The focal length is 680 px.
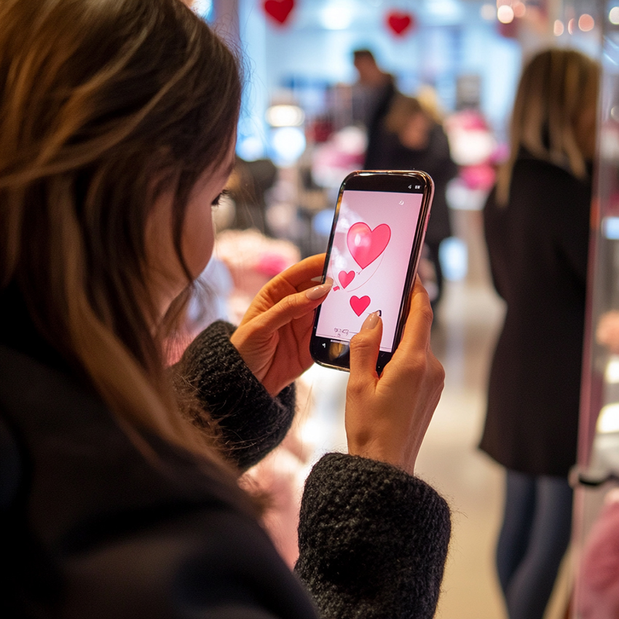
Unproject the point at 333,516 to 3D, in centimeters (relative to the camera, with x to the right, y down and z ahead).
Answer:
(2, 17, 54)

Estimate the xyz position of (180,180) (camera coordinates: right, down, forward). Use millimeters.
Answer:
(-93, -94, 495)

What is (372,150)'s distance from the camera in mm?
4160

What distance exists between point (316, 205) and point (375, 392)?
5.66 metres

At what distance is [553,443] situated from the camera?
5.11 ft

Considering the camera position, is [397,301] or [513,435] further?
[513,435]

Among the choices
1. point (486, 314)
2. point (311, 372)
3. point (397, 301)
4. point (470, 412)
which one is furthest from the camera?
point (486, 314)

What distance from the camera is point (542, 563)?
5.17 ft

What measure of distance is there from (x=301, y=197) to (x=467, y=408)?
3268mm

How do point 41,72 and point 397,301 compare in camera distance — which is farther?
point 397,301

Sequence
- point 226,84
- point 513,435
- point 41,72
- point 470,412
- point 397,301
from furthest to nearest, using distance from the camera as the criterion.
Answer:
1. point 470,412
2. point 513,435
3. point 397,301
4. point 226,84
5. point 41,72

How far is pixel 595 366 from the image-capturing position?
4.19 ft

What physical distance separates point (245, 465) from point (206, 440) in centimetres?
16

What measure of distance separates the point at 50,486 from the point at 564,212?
4.55 feet

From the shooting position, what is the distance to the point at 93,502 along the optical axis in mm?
369

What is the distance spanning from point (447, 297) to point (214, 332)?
529cm

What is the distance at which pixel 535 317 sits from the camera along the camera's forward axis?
1576mm

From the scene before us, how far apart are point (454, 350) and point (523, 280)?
9.27 feet

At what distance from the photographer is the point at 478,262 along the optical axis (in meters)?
6.05

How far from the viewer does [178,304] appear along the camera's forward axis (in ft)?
2.00

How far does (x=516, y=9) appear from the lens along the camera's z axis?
455 centimetres

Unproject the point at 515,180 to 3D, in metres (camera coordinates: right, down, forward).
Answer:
(0.48, -0.30, 1.60)

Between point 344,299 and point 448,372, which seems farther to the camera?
point 448,372
